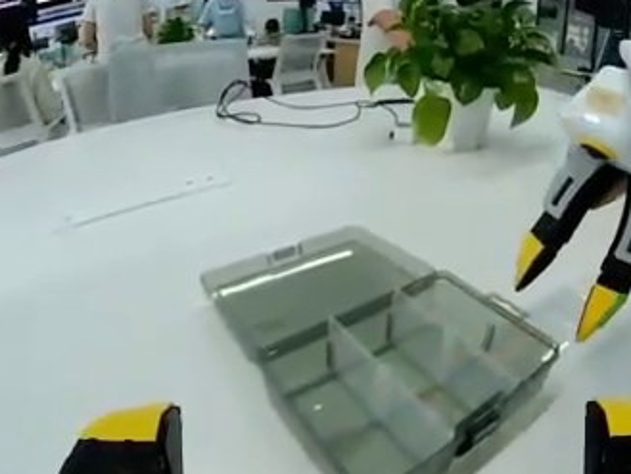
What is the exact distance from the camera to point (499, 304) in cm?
26.7

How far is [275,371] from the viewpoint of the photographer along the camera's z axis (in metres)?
0.25

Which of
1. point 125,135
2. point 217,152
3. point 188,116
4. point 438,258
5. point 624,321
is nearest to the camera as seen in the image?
point 624,321

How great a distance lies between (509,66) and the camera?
1.936 ft

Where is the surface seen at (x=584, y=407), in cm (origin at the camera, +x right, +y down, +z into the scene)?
(18.6, 12.5, 22.2)

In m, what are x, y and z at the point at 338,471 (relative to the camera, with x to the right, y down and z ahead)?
(0.007, 0.112, 0.171)

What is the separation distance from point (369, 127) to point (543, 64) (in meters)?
0.39

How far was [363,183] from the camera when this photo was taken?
0.58 metres

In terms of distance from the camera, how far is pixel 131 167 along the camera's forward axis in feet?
2.22

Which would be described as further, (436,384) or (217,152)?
(217,152)

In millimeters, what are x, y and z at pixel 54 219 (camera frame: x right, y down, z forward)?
(-390, -23, 509)

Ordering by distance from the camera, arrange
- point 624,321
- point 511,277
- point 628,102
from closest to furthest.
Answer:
point 628,102, point 624,321, point 511,277

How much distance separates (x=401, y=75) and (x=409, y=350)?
545mm

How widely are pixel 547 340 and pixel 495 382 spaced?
5.3 centimetres

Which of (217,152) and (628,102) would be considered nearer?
(628,102)

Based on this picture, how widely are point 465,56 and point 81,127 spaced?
1.79m

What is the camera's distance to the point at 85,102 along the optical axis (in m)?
1.64

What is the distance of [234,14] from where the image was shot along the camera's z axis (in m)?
3.48

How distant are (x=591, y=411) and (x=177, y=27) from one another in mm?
3482

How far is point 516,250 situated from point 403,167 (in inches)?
10.68

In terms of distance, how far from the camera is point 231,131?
2.793 feet

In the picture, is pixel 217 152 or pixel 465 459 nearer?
pixel 465 459

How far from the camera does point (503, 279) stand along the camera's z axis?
365 mm
